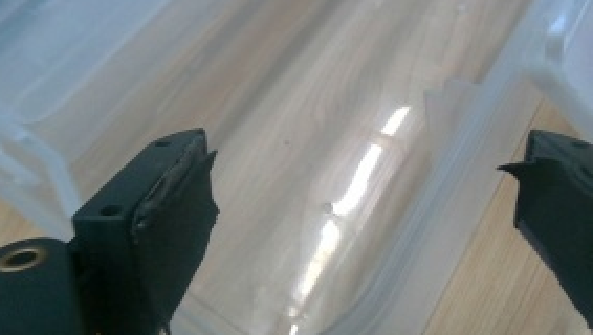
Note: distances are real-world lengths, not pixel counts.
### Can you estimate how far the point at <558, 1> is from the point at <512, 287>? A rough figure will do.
About 116 millimetres

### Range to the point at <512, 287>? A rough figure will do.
About 187 millimetres

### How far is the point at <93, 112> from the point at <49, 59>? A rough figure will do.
About 87 millimetres

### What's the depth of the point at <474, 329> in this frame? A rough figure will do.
About 183 millimetres

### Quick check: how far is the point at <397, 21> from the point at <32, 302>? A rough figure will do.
About 278 millimetres

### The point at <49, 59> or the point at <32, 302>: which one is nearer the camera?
The point at <32, 302>

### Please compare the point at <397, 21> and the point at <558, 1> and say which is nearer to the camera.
The point at <558, 1>

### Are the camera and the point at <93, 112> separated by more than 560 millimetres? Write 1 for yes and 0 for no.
0

